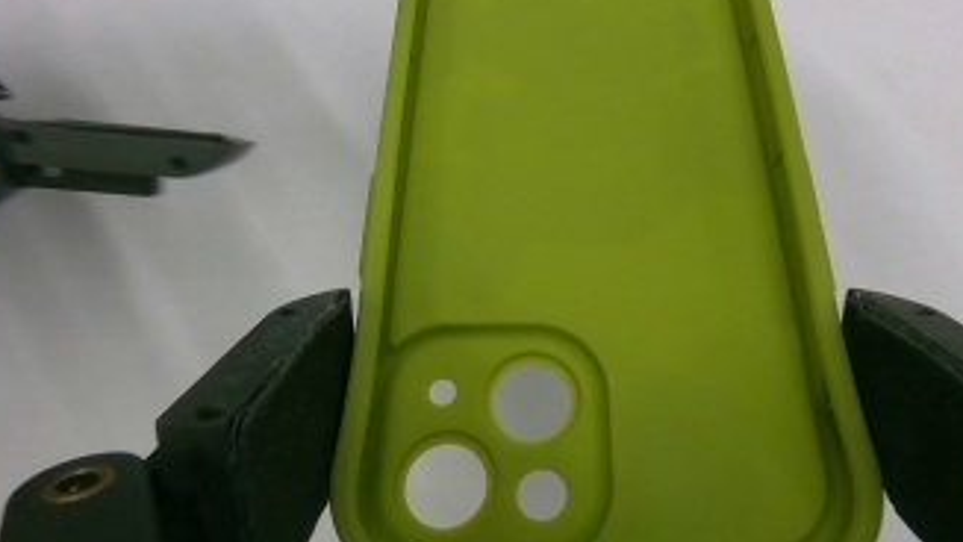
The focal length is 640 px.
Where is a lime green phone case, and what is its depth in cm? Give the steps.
Position in the image: (596, 243)
Endpoints: (363, 263), (826, 263)
Apparent size = 826 - 363 = 463 px
Real size ~ 6.8 cm
Depth = focal length * real size / apparent size = 640 * 6.8 / 463 = 9.4 cm
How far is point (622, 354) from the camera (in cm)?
9.3
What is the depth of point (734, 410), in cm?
9.0
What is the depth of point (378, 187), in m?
0.10
